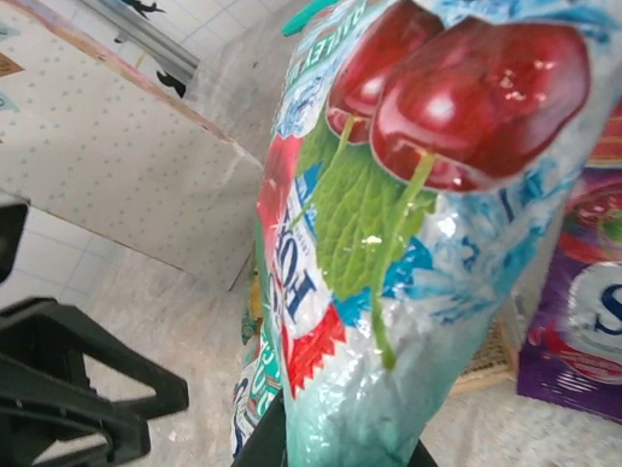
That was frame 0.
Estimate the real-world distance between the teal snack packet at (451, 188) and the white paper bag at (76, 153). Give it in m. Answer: ~0.341 m
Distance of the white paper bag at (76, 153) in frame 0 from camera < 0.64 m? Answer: Yes.
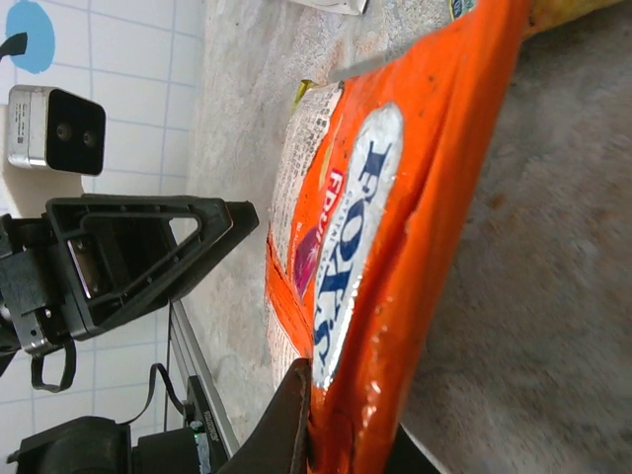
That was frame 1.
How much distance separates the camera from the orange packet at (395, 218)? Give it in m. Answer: Roughly 0.065 m from the viewpoint.
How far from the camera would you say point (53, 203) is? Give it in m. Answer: Approximately 0.173 m.
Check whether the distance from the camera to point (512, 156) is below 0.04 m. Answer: No.
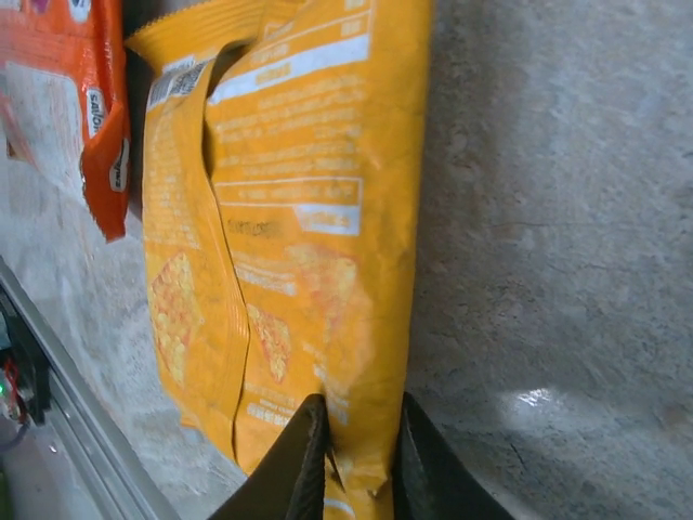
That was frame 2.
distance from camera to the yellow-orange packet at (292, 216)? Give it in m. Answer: 0.084 m or so.
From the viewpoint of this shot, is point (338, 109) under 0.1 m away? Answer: Yes.
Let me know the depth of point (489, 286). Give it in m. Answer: The depth is 0.086 m.
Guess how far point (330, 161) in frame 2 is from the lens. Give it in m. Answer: Its depth is about 0.075 m.
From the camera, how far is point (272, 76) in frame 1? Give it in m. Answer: That's 0.259 m.
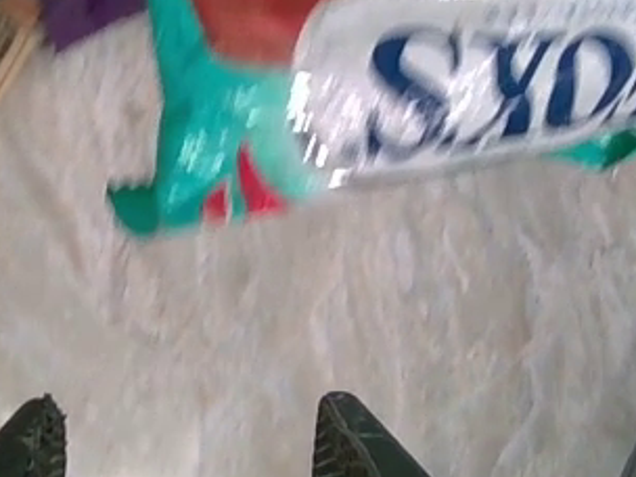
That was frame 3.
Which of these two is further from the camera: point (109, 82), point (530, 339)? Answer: Looks like point (530, 339).
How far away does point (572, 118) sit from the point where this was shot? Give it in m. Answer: That's 0.147 m.
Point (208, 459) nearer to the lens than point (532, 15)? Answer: No.
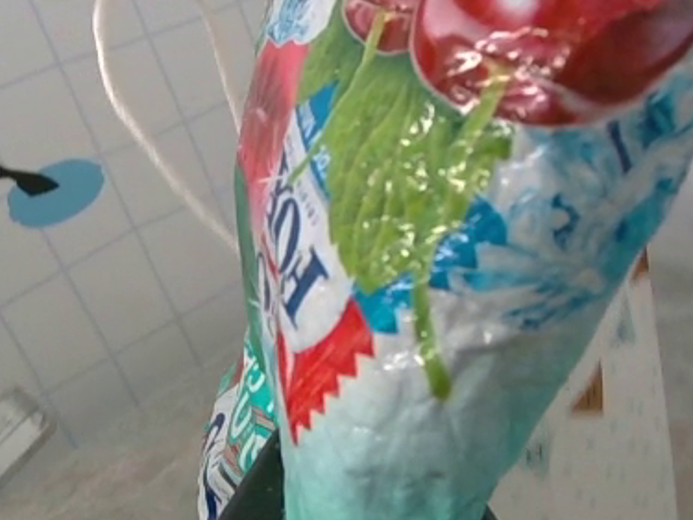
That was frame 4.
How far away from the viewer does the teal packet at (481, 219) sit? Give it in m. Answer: 0.055 m from the camera.
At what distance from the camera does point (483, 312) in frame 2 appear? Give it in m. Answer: The camera is 0.088 m from point (483, 312) in frame 2.
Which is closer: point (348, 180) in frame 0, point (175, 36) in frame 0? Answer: Point (348, 180) in frame 0, it seems.
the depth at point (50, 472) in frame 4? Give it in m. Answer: It's 0.608 m away.
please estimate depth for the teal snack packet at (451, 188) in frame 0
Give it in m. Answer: 0.057 m from the camera.
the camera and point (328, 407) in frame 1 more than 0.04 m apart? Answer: Yes.
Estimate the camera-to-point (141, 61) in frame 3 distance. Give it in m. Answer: Its depth is about 0.239 m.
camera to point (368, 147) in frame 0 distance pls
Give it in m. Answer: Looks like 0.068 m.
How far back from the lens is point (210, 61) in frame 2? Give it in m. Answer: 0.113 m from the camera.
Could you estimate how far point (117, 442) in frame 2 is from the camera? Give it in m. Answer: Around 0.252 m.
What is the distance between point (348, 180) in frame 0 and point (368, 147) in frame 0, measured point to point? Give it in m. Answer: About 0.005 m apart.
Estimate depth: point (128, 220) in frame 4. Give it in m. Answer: It's about 0.663 m away.
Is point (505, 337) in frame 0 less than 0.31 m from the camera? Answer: Yes.
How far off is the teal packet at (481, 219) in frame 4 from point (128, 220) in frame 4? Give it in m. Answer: 0.645 m
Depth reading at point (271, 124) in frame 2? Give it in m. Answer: Close to 0.085 m.
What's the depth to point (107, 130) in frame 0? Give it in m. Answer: Roughly 0.346 m from the viewpoint.
